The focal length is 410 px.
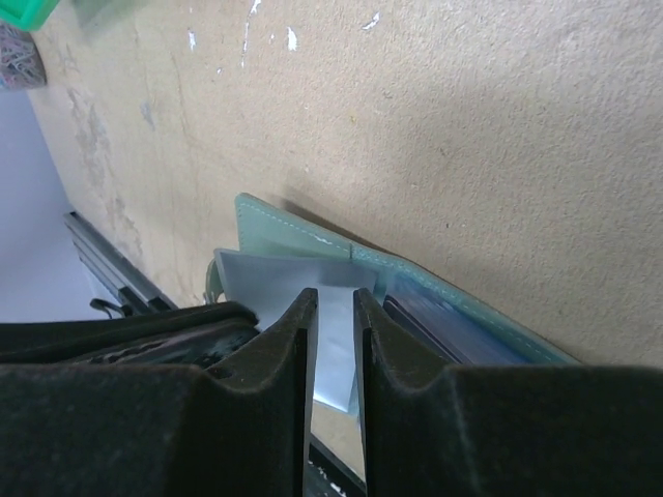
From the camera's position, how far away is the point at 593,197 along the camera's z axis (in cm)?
9.4

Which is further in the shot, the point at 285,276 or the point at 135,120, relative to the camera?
the point at 135,120

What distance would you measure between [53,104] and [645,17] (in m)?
0.49

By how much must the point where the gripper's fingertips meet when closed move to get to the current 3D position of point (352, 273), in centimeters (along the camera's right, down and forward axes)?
(0.7, -0.8, 0.4)

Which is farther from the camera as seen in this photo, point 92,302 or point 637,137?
point 92,302

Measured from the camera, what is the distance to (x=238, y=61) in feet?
0.55

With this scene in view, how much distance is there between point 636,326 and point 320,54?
0.397ft

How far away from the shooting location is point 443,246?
0.13 m

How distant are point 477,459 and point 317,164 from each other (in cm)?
13.8

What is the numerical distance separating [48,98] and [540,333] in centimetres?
49.5

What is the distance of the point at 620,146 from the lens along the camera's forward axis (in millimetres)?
86

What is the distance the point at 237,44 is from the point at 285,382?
0.478ft

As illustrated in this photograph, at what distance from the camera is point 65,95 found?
1.182ft

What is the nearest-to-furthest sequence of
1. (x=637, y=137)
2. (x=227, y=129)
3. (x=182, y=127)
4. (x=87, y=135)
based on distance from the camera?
(x=637, y=137)
(x=227, y=129)
(x=182, y=127)
(x=87, y=135)

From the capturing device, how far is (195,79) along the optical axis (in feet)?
0.64

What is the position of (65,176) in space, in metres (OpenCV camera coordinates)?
(-0.336, -0.096, 0.496)

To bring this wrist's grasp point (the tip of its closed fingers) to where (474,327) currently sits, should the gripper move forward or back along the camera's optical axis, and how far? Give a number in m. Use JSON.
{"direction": "back", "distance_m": 0.022}

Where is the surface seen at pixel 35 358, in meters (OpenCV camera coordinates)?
(-0.085, 0.029, 0.113)

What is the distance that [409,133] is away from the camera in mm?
122

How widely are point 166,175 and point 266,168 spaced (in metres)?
0.12

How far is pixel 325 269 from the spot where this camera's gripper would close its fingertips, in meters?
0.01

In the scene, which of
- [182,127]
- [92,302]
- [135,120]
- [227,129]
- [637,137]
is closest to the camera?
[637,137]

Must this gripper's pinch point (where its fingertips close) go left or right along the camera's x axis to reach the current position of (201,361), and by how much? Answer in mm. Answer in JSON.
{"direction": "left", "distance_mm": 42}

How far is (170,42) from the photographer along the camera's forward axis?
0.653 ft

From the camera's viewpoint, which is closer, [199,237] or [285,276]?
[285,276]

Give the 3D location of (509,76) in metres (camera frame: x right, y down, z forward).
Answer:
(0.041, -0.043, 0.096)

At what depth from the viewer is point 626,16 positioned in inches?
3.05
